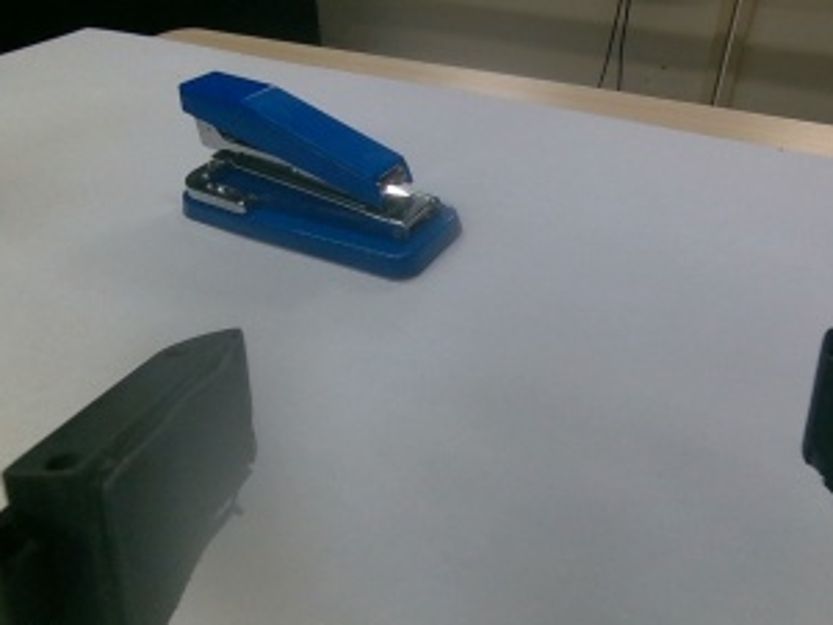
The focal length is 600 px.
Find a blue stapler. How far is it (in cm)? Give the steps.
Position in the image: (303, 186)
Edge pixels: (293, 247), (331, 119)
Apparent size = √((331 - 293)² + (247 - 119)²) = 134 px
Actual size ≈ 5.6 cm
Depth = focal length · actual size / apparent size = 600 · 5.6 / 134 = 25.1 cm
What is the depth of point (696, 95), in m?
1.367
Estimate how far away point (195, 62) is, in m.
0.465
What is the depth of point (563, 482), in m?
0.170
